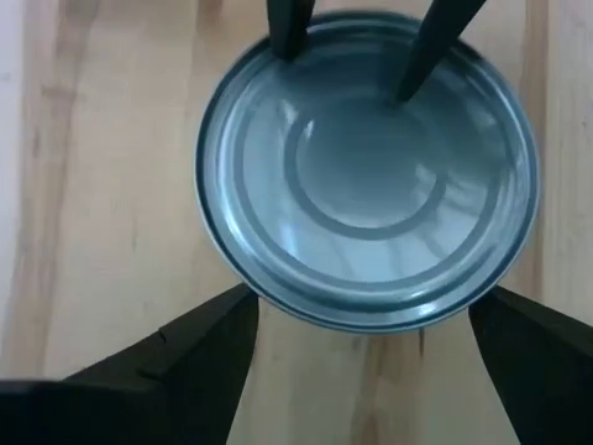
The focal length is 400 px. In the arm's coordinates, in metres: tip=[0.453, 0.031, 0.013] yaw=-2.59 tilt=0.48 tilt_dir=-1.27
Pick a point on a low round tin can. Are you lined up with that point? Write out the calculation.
Low round tin can: pixel (367, 193)
Where the gripper would land: (367, 296)
Gap right in the picture: about -0.002 m
Gap up in the picture: about 0.027 m
Picture right, in the arm's axes = (cos(yaw), sin(yaw)) = (cos(-2.59), sin(-2.59)) = (-0.852, -0.524)
Picture up, in the arm's axes = (-sin(yaw), cos(yaw)) = (0.524, -0.852)
Move = gap right * picture right + gap up * picture up = -0.002 * (-0.852, -0.524) + 0.027 * (0.524, -0.852) = (0.016, -0.022) m
New position = tip + move = (0.453, 0.031) + (0.016, -0.022) = (0.469, 0.009) m
Distance to move = sqrt(0.016^2 + (-0.022)^2) = 0.027 m
Lined up (within 0.02 m)? 0.027 >= 0.02, so no
